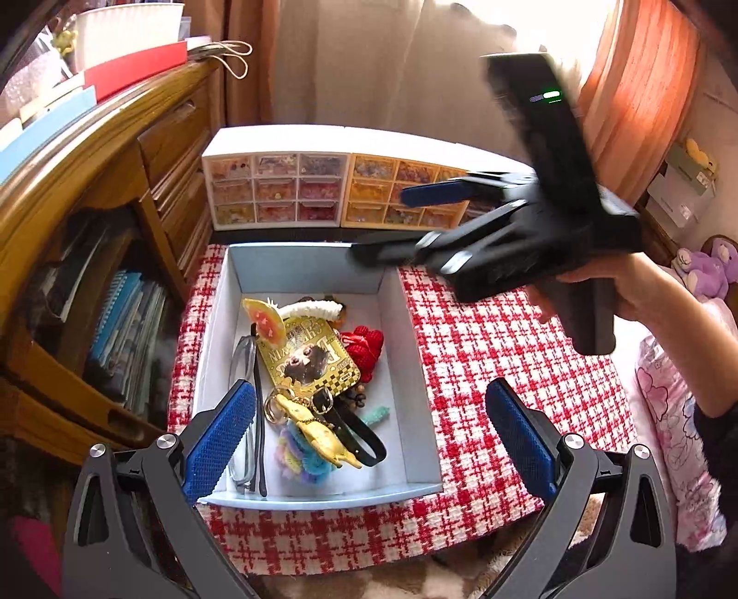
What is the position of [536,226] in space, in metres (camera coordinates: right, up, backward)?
(0.075, 0.034, -0.107)

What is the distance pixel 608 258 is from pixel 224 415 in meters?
0.19

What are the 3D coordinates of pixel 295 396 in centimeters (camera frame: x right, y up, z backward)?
(-5.9, -7.6, -21.8)

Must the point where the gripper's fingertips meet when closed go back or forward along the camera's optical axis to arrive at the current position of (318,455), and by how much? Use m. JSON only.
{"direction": "forward", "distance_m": 0.043}

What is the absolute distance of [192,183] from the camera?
50.4 cm

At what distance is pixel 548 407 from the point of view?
0.27 meters

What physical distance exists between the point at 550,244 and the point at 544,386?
263 millimetres

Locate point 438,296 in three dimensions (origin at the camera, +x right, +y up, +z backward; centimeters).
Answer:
(8.6, 0.9, -34.1)

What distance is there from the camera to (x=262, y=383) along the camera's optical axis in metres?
0.23

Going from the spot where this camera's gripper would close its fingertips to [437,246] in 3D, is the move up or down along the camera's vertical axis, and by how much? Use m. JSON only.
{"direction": "up", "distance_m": 0.060}

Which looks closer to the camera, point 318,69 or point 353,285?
point 353,285

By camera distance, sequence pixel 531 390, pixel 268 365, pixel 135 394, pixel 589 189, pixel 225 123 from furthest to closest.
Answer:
pixel 225 123 → pixel 135 394 → pixel 531 390 → pixel 268 365 → pixel 589 189

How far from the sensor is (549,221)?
0.11 m

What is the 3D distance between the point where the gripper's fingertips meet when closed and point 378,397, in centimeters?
12.8

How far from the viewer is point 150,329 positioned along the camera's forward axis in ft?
1.27

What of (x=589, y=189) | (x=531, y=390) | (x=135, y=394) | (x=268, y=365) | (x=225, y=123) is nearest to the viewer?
(x=589, y=189)

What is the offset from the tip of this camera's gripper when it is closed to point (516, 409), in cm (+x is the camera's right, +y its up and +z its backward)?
(5.2, -0.3, 4.6)

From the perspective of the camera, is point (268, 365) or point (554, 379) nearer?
point (268, 365)

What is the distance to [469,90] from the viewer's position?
0.78m

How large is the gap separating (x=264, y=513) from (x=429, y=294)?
292 millimetres

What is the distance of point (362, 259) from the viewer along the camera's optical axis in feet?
0.50

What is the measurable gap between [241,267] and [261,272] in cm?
2.2

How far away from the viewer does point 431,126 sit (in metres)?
0.90

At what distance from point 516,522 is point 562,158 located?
29.9 cm

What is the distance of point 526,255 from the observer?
0.325 feet

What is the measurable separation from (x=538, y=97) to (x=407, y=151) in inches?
10.47

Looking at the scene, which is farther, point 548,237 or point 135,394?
point 135,394
